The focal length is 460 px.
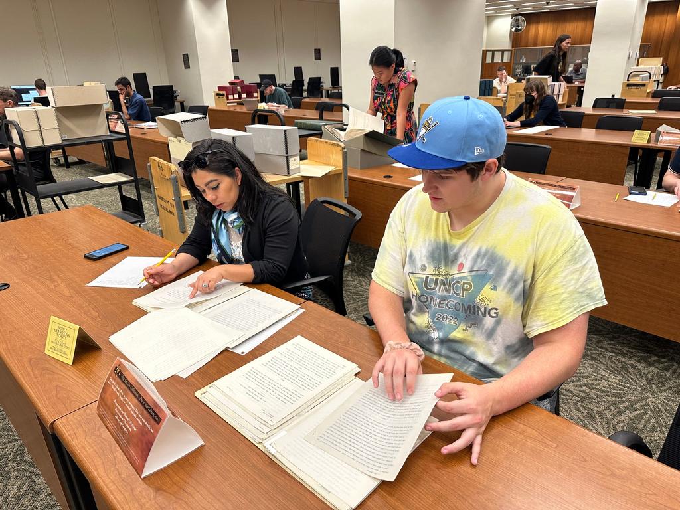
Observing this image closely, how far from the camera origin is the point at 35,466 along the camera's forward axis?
1.73 m

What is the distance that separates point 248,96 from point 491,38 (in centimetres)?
1326

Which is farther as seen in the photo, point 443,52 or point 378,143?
point 443,52

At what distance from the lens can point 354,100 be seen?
6273 millimetres

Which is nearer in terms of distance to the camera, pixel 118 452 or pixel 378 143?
pixel 118 452

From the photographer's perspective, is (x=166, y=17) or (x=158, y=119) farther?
(x=166, y=17)

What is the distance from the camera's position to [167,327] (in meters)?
1.27

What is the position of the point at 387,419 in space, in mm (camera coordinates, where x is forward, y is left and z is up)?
(874, -91, -315)

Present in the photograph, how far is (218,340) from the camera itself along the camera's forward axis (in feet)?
3.93

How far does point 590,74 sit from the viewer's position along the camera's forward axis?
27.9ft

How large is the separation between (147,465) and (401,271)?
2.40 feet

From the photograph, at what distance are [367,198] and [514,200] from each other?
210 centimetres

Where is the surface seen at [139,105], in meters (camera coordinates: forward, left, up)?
(6.22, 2.74, 2.05)

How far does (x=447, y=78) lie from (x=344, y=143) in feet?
13.4

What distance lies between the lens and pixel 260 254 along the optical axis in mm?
1752

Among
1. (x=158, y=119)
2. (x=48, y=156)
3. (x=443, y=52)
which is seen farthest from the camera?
(x=443, y=52)

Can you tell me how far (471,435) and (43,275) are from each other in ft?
5.17

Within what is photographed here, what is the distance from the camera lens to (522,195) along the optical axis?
1.06m

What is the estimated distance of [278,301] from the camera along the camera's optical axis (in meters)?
1.40

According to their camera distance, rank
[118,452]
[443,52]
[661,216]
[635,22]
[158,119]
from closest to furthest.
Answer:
[118,452], [661,216], [158,119], [443,52], [635,22]

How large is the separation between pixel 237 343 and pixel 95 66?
33.7 feet

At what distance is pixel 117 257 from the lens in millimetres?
1779

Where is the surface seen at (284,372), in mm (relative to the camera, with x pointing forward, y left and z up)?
(1057, 129, -272)
